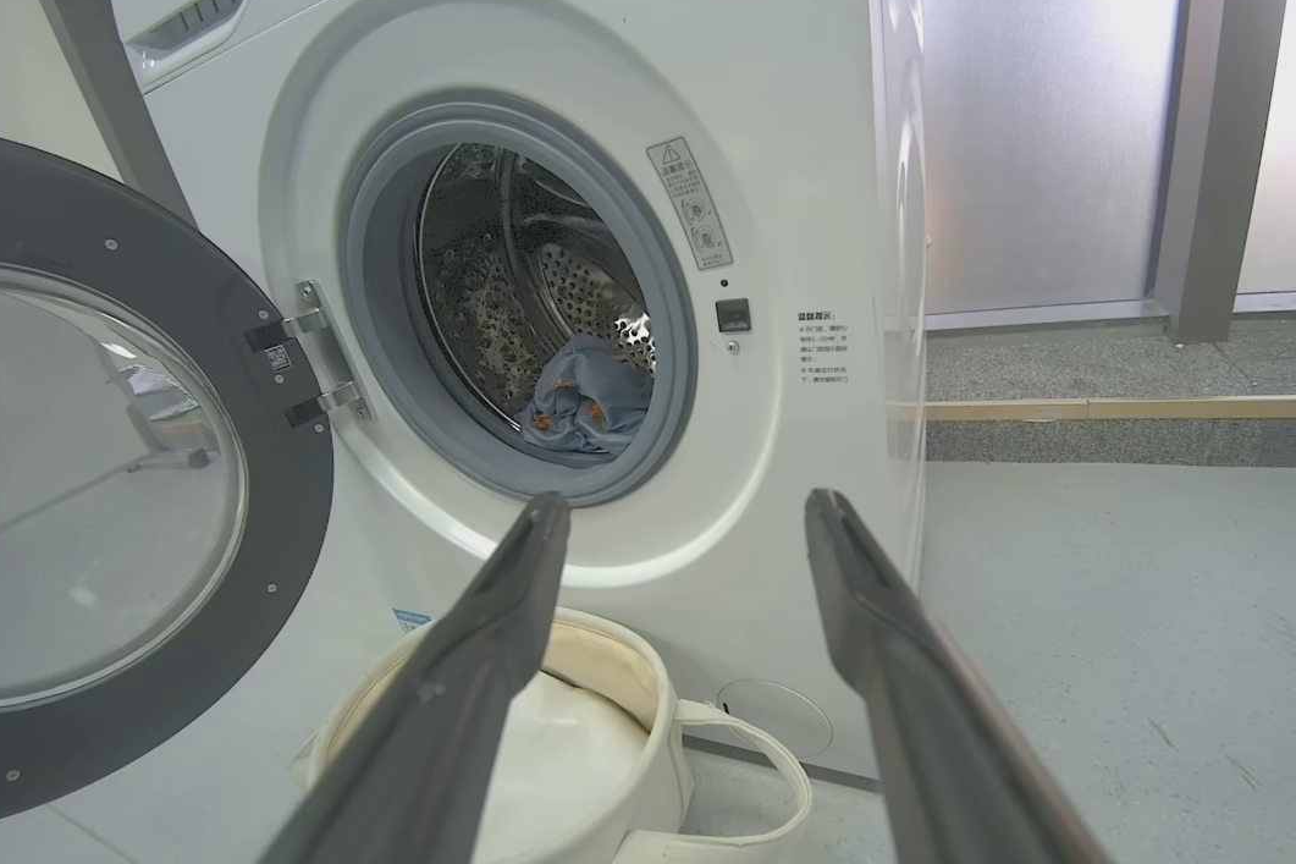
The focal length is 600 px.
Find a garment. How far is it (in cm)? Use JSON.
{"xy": [584, 416], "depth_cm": 59.7}
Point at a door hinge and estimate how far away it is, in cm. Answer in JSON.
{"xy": [275, 334], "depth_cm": 53.5}
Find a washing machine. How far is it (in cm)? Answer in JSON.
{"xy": [633, 110], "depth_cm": 38.0}
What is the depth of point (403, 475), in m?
0.636
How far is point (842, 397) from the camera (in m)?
0.397
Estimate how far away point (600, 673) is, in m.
0.582
